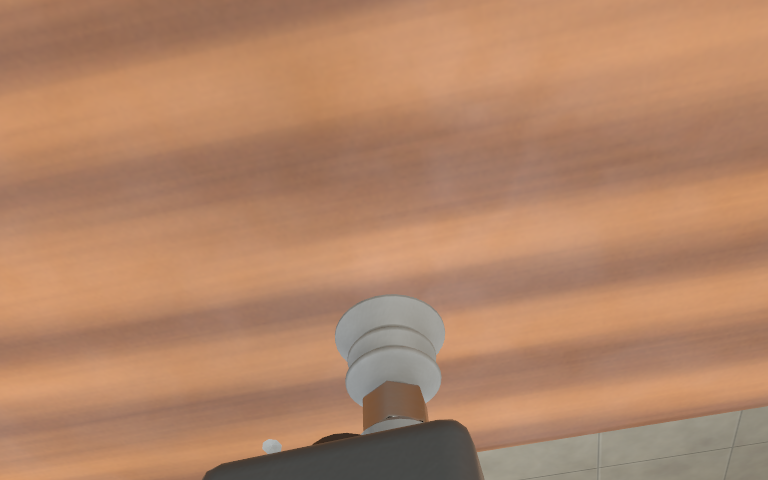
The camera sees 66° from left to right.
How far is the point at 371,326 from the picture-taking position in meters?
0.13

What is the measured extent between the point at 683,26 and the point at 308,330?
0.15 metres

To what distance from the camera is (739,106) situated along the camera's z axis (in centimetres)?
16.5

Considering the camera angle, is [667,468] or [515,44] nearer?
[515,44]

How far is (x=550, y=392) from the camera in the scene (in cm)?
23.4

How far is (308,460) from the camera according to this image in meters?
0.06

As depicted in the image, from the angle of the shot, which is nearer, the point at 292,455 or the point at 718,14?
the point at 292,455

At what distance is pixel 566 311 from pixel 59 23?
6.92 inches

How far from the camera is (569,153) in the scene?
0.17m

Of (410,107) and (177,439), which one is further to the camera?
(177,439)

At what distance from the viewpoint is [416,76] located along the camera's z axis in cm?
15.6

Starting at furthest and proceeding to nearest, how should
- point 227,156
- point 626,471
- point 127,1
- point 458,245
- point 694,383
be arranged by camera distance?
1. point 626,471
2. point 694,383
3. point 458,245
4. point 227,156
5. point 127,1

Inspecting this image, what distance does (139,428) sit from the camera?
0.24 meters

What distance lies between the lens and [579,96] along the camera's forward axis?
6.36 inches

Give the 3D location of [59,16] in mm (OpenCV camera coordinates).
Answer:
(-79, -54, 143)

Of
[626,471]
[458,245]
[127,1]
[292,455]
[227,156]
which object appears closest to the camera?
[292,455]

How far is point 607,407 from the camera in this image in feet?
0.79

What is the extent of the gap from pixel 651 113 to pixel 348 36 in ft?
0.28

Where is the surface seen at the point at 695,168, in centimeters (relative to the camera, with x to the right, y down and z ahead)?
(9.3, -2.1, 17.7)

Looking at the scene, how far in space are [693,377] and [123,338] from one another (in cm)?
21.6

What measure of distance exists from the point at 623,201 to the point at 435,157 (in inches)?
2.42

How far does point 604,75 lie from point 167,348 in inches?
6.60

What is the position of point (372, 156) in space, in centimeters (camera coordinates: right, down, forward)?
(-0.3, -2.4, 16.9)
